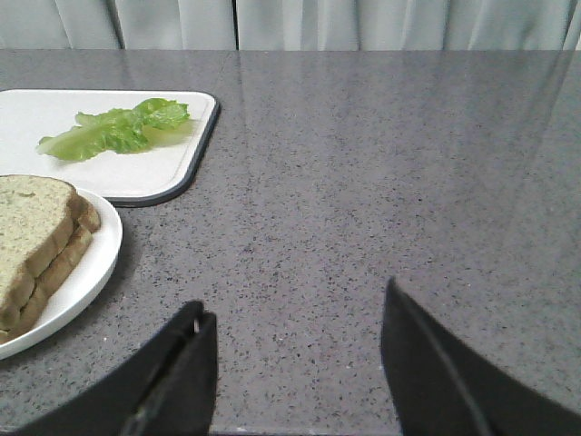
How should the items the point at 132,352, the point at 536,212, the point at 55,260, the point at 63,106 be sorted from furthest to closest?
the point at 63,106 → the point at 536,212 → the point at 55,260 → the point at 132,352

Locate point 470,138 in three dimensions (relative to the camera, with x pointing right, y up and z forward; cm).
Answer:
(20.5, 7.7, 50.5)

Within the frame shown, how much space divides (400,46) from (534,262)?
0.501 m

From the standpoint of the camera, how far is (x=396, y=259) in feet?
1.158

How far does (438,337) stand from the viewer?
0.089 metres

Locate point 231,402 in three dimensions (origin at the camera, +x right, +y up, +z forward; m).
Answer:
(-0.033, -0.113, 0.261)

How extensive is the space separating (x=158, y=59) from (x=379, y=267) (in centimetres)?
54.2

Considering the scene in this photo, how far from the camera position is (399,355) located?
0.099 metres

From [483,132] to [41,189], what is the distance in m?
0.454

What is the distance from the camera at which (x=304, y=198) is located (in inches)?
16.45

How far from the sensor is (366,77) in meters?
0.649

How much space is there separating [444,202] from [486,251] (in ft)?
0.221

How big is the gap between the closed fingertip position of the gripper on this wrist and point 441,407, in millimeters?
47

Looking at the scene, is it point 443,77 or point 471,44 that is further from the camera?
point 471,44

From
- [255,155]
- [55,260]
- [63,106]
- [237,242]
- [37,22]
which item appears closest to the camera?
[55,260]

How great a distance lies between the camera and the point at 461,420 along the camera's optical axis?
0.219 ft

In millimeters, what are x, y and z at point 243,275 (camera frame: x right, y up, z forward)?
(-34, -52, 341)

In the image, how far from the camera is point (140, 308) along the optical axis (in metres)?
0.317

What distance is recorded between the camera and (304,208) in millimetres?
407

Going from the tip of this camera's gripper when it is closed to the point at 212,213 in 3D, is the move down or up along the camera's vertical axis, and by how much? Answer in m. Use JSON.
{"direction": "up", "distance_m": 0.026}

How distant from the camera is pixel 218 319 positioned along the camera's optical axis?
30.8cm

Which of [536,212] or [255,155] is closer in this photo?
[536,212]

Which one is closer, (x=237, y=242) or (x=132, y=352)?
(x=132, y=352)

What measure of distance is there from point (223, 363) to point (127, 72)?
535 mm

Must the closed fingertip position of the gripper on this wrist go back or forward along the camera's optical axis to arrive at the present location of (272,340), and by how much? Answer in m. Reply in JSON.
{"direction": "forward", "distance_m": 0.178}

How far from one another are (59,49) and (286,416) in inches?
29.11

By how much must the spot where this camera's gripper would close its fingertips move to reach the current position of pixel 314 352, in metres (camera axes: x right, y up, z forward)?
(0.014, -0.061, 0.170)
